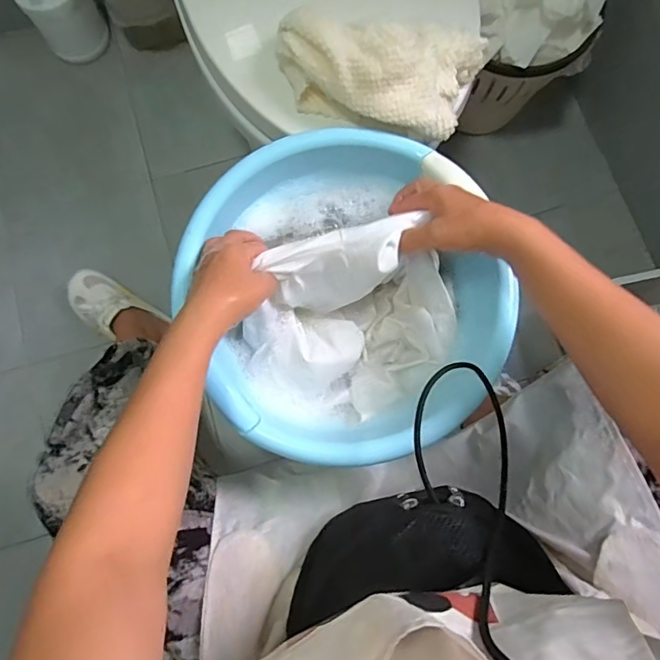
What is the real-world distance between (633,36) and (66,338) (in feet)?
3.963

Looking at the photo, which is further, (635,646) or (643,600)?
(643,600)

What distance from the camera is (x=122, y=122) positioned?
1012 millimetres

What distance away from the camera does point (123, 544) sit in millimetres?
311

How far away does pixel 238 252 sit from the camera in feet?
1.518

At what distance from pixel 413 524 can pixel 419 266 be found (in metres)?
0.249

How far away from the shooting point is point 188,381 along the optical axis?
39.7 cm

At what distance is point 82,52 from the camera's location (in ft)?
3.296

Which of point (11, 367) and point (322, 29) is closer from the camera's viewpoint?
point (322, 29)

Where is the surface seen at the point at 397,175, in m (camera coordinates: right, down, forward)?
(0.079, -0.181, 0.562)

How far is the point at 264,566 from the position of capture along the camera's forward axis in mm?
505

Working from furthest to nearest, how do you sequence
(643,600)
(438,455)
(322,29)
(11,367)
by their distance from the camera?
1. (11,367)
2. (438,455)
3. (322,29)
4. (643,600)

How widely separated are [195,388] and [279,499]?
0.232 metres

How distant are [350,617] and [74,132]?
1.072 meters

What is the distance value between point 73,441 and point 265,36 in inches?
20.66

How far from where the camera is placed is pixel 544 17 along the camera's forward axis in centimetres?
72.1

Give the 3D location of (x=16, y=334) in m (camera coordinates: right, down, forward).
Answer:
(-0.607, 0.005, 0.953)

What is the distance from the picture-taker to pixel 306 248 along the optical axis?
0.481 metres

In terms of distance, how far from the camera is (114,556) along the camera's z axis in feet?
0.999

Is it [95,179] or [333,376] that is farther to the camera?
[95,179]

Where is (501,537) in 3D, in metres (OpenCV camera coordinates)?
(0.136, 0.164, 0.405)

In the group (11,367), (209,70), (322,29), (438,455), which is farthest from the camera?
(11,367)

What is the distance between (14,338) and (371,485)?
2.450ft
